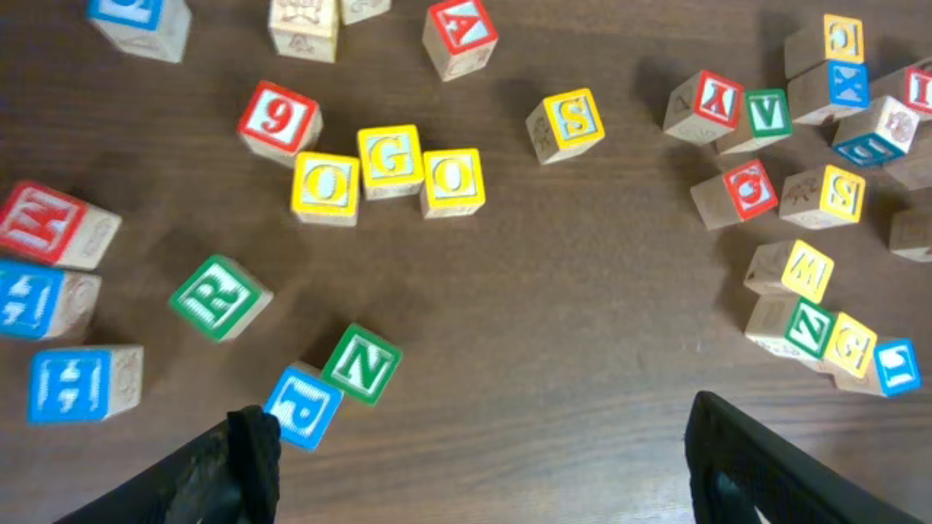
Of the green-faced cube at (222, 297) and the red-faced cube at (56, 230), which is farther away from the fingertips on the gripper?
[1] the green-faced cube [2] the red-faced cube
2
Which direction, right or left, takes the gripper closer to the yellow cube at (325, 189)?
[1] right [2] left
2
For the green-faced cube at (222, 297) to reach the yellow cube at (325, 189), which vertical direction in the image does it need to move?
[1] up [2] down
1
